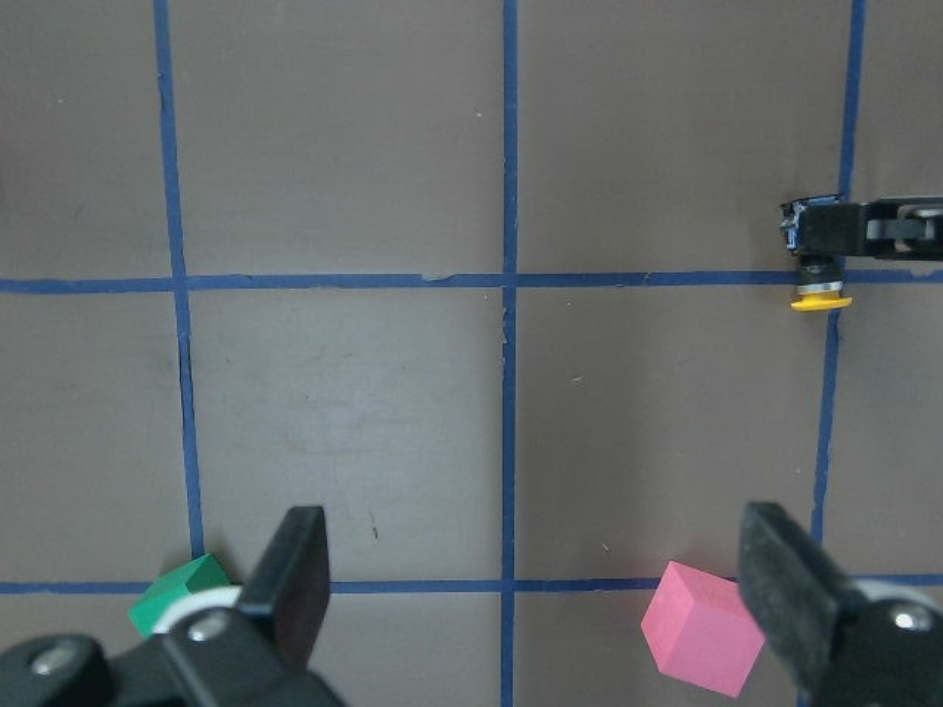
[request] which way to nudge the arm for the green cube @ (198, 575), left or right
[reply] Left
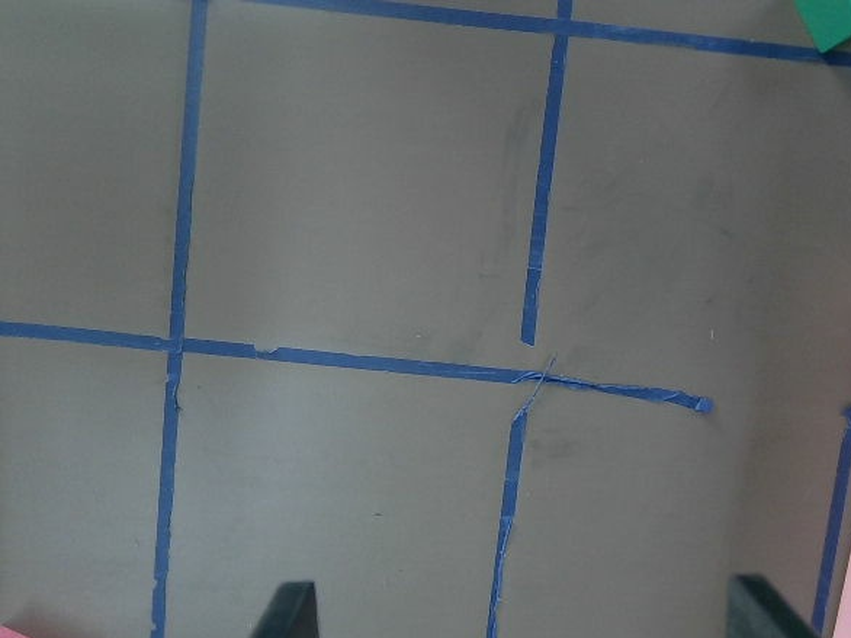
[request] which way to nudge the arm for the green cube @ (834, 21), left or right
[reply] Right
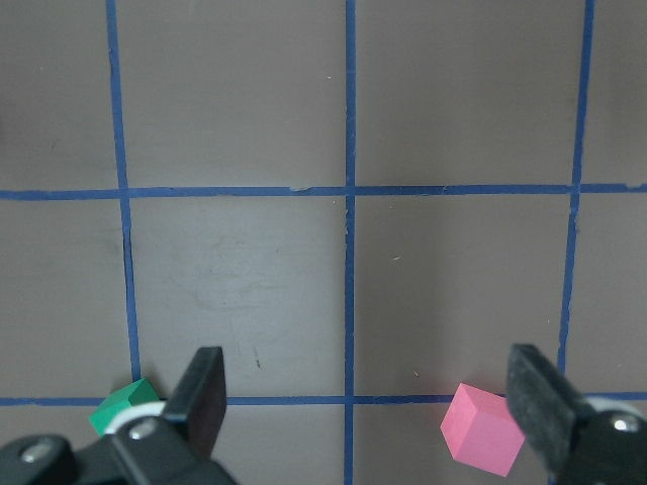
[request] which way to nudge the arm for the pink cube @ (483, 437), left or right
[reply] Right
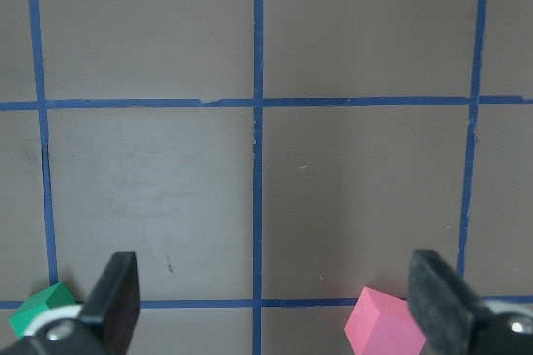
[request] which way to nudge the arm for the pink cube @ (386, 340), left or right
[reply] Right
